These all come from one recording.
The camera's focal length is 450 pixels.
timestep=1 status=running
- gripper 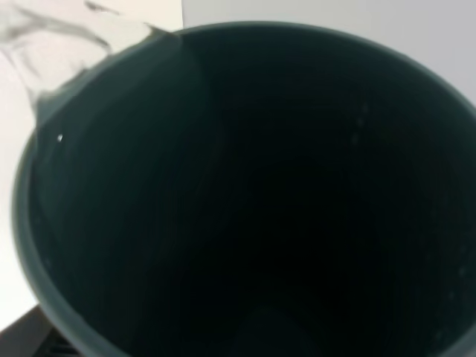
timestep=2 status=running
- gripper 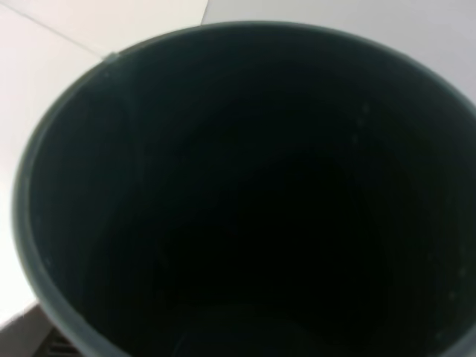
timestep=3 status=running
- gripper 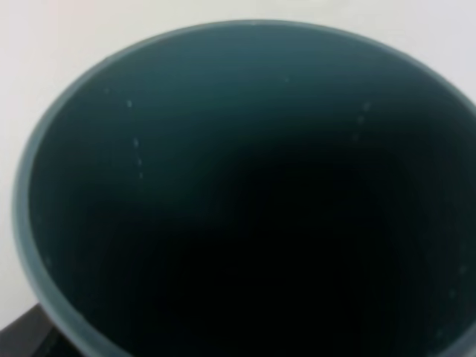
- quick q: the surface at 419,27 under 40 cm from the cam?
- yep
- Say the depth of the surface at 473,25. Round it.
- 26 cm
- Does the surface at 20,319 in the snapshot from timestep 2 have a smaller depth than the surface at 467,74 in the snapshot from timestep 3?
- yep
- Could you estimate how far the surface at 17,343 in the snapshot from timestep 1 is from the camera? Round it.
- 8 cm
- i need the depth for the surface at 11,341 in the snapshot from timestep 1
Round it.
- 8 cm
